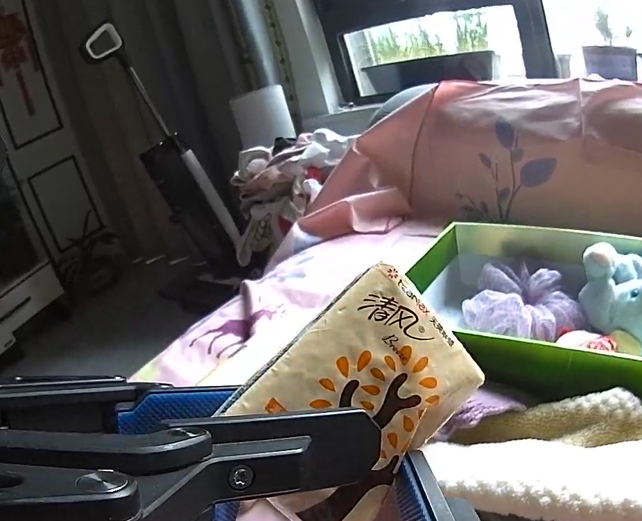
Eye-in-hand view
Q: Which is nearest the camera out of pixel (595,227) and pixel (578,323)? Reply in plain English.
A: Pixel (578,323).
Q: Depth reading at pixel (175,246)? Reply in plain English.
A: That's 7.1ft.
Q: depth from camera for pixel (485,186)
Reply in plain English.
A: Close to 2.0ft.
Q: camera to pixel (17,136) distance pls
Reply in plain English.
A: 6.0ft, roughly.
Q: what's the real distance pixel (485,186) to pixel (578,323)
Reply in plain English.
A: Looks like 1.1ft.
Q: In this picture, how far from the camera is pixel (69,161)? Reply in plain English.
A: It's 6.8ft away.
